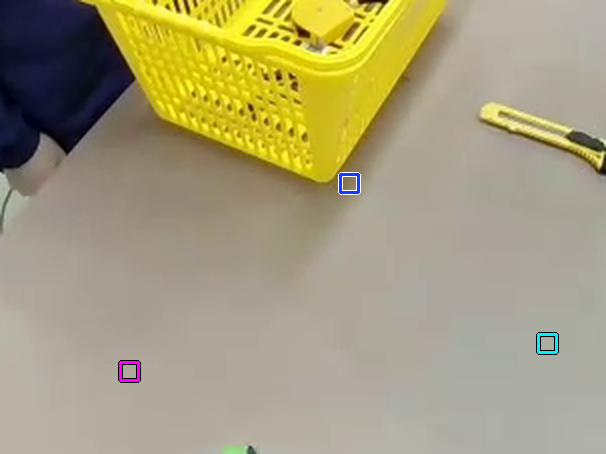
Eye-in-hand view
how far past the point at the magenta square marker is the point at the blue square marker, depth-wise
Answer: ~8.6 centimetres
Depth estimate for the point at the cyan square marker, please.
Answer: ~55.3 centimetres
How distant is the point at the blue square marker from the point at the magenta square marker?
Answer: ~25.1 centimetres
